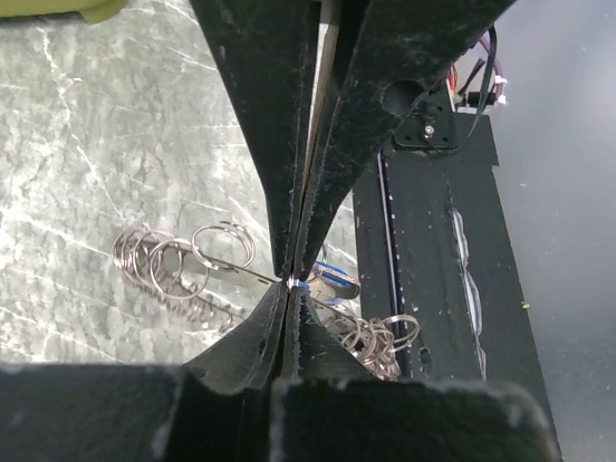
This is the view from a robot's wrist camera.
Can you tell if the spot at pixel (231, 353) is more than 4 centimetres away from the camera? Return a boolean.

True

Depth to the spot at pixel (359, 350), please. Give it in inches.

14.3 inches

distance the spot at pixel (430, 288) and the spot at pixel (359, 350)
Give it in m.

0.088 metres

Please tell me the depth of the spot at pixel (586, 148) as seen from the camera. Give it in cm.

48.1 centimetres

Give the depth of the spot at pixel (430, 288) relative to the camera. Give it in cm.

39.5 centimetres

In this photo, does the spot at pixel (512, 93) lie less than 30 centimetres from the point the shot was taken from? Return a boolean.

False

